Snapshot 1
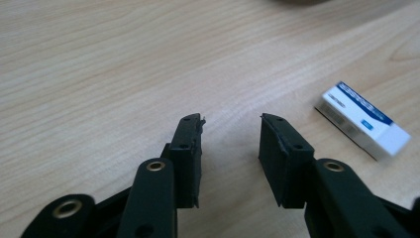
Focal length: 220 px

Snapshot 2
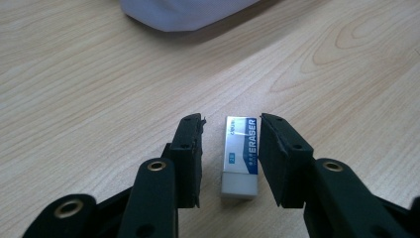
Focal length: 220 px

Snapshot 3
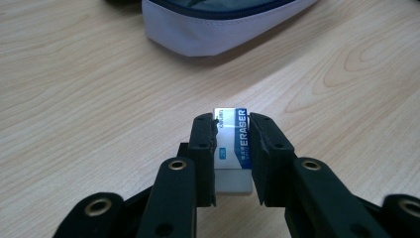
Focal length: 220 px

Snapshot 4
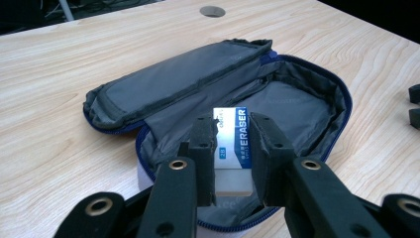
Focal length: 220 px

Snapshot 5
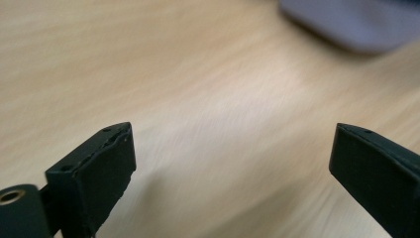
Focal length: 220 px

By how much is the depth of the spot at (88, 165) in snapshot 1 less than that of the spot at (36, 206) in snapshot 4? 0.057m.
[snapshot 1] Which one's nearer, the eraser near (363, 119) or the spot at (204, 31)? The eraser near (363, 119).
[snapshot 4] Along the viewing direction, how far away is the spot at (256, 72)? 0.254m.
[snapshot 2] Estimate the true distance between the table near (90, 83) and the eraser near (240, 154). 0.118m.
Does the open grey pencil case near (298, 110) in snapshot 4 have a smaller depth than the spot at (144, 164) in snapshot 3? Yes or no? No.
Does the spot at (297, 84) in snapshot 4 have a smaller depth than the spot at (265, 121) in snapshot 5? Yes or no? No.
